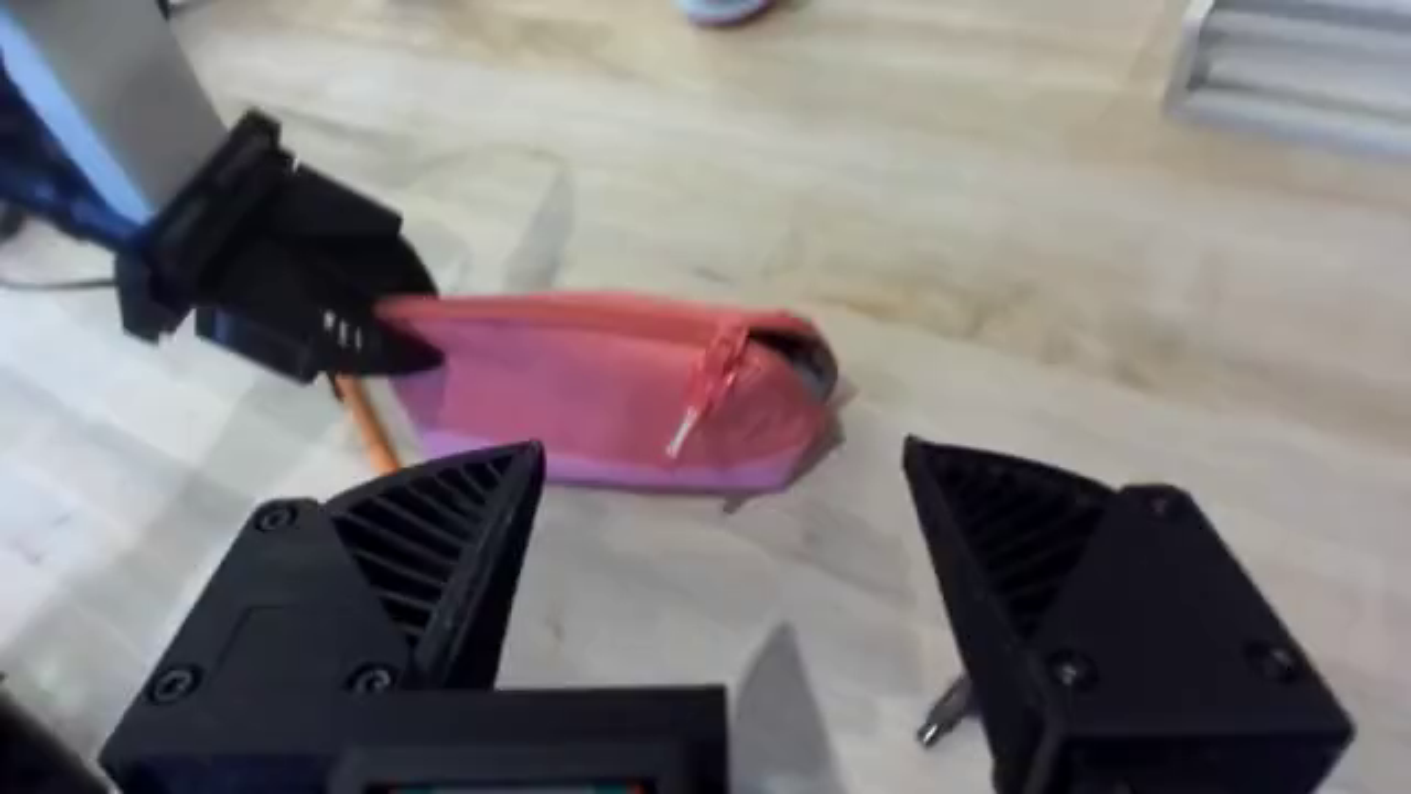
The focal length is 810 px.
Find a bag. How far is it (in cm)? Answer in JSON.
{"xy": [669, 393], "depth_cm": 34.9}
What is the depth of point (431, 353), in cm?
39.7
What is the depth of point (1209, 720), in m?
0.099
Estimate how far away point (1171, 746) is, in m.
0.099
